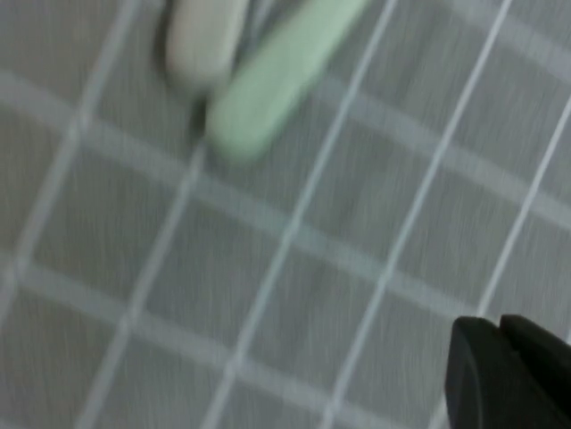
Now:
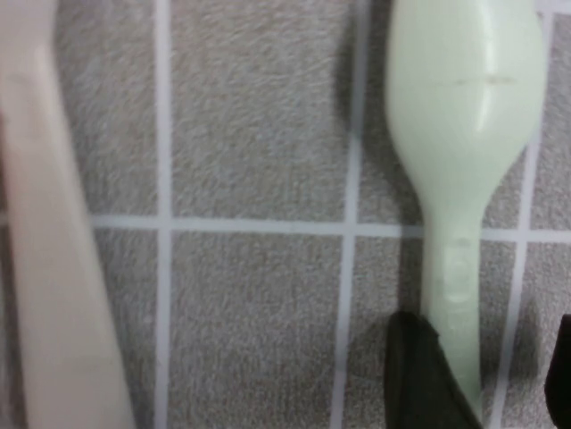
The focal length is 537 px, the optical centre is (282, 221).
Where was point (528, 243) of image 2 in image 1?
[503, 50]
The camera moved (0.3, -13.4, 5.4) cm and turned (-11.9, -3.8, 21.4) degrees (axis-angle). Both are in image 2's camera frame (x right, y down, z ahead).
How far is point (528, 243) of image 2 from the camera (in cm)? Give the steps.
Same point in image 1: (503, 50)
Lens distortion: small
With the camera's turn undone = (503, 50) rotated by (11.9, 3.8, -21.4) degrees = (461, -178)
Disparity in y = -178 - 243 = -421 px
Pixels from centre = -178 - 221 = -399 px
Depth = (focal length * move down - pixels from centre * move ahead) / disparity = (537 * (-13.4) - (-399) * 5.4) / (-421) = (-7195.8 - (-2154.6)) / (-421) = -5041.2 / (-421) = 12.0 cm
